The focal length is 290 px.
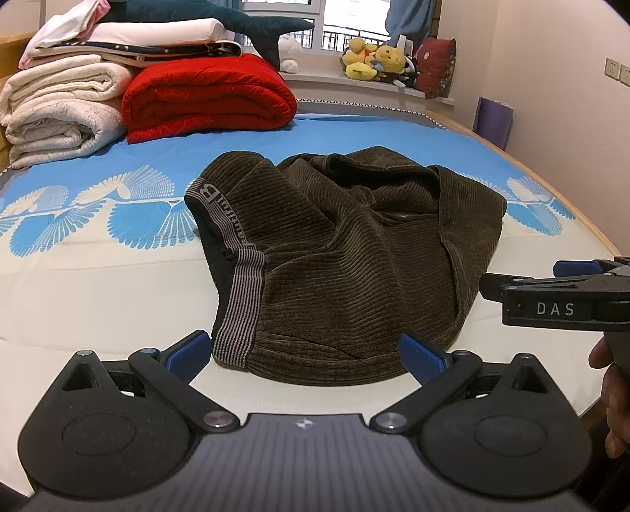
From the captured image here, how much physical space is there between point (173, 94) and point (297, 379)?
857mm

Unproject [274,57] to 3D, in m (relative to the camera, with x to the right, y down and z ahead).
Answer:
(-0.127, -0.770, 0.892)

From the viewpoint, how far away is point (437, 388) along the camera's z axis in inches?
2.81

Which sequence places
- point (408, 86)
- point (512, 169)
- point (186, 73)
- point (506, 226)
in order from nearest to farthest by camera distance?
point (506, 226) → point (186, 73) → point (512, 169) → point (408, 86)

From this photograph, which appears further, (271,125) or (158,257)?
(271,125)

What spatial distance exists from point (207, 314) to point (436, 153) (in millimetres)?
885

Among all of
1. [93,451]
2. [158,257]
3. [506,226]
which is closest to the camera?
[93,451]

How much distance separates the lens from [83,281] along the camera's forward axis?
0.349 m

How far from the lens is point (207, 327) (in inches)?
12.70

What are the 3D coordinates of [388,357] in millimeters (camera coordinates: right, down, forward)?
(81, 96, 280)

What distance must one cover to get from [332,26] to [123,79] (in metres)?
1.735

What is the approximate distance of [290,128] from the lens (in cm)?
92.9

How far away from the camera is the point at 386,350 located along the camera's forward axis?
28.1 centimetres

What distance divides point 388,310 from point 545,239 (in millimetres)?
579

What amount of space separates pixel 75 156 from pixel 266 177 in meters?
0.812

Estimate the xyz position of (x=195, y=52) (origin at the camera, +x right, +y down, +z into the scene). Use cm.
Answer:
(-37.1, -69.5, 72.6)

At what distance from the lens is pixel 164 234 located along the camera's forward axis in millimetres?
451

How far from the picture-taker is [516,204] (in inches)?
26.52

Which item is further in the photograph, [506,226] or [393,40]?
[393,40]

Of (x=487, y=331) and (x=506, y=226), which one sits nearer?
(x=487, y=331)

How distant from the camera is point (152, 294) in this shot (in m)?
0.352

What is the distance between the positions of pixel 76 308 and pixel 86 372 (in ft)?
1.144

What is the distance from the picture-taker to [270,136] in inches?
33.37
